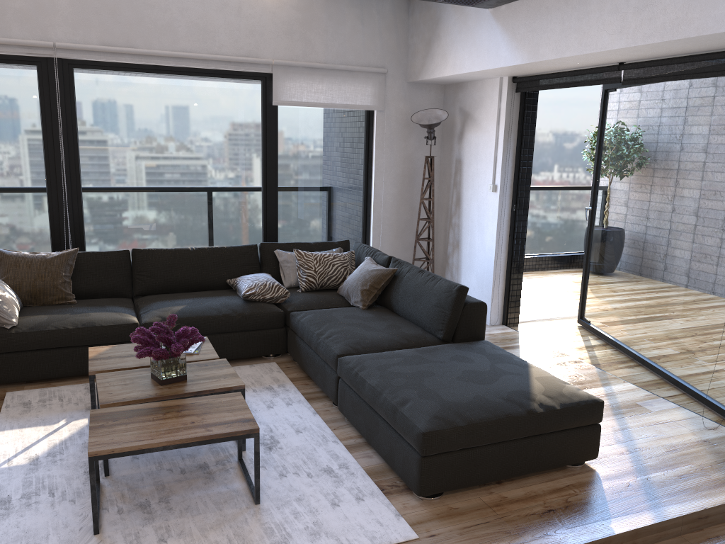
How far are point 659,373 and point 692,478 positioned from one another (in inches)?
59.3

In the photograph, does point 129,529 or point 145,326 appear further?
point 145,326

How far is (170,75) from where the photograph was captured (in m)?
4.98

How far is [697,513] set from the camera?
272 cm

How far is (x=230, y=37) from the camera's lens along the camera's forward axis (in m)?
5.02

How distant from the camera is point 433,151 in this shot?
19.5ft

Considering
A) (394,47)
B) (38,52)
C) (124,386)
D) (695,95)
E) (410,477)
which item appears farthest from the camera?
(394,47)

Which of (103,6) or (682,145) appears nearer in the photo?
(682,145)

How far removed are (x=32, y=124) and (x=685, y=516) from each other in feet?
15.9

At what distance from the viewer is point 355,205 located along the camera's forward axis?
584 cm

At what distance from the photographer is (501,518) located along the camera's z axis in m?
2.62

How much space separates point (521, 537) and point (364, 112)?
4130mm

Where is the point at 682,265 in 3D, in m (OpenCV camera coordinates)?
(2.12, -0.11, 4.16)

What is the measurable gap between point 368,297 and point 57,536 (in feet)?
8.20

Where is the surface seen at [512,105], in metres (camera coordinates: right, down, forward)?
(1.20, -1.41, 5.03)

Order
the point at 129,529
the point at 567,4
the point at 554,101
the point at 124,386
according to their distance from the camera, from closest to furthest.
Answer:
the point at 129,529 < the point at 124,386 < the point at 567,4 < the point at 554,101

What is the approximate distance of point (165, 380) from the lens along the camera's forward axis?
299cm

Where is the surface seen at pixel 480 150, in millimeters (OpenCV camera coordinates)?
(1009, -1122, 5374)

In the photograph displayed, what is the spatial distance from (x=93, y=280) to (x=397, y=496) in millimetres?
2885

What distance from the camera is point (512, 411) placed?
283 cm

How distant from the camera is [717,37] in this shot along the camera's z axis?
2.99m

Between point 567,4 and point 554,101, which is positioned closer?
point 567,4

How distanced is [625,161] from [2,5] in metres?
4.69
